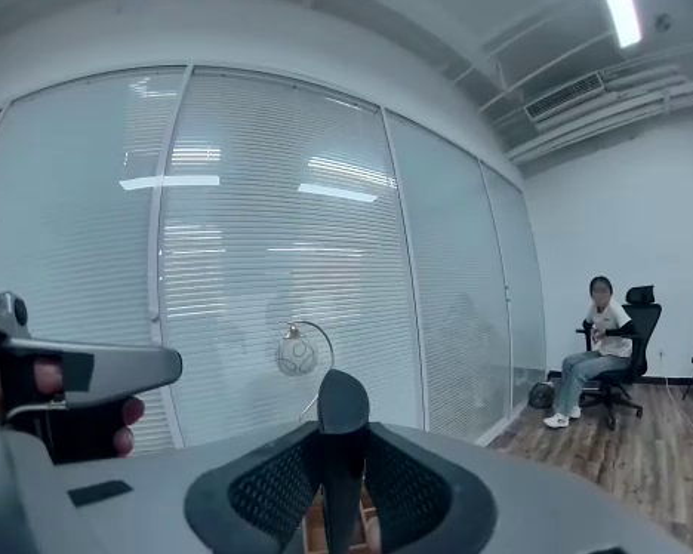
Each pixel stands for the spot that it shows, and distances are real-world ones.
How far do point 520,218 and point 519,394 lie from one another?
1778mm

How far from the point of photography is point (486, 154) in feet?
6.18

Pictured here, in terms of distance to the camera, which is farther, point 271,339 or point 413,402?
point 413,402

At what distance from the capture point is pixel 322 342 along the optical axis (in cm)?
82.4

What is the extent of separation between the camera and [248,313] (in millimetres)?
728

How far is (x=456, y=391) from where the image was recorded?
3.628ft

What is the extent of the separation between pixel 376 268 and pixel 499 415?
1550 mm

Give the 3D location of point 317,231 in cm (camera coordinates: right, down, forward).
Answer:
(-11.7, -18.5, 91.1)

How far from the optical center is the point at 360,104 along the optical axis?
1.21 m

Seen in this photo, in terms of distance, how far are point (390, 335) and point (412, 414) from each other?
1.404ft

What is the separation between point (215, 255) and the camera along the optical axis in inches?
28.23

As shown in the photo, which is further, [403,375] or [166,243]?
[403,375]

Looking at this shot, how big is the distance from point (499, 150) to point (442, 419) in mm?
2785

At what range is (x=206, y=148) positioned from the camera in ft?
2.52

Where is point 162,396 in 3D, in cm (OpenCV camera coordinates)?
(-60.1, 36.1, 53.3)

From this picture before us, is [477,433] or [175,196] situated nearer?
[175,196]

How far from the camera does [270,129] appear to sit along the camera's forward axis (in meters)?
0.91

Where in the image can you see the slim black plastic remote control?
(342, 456)
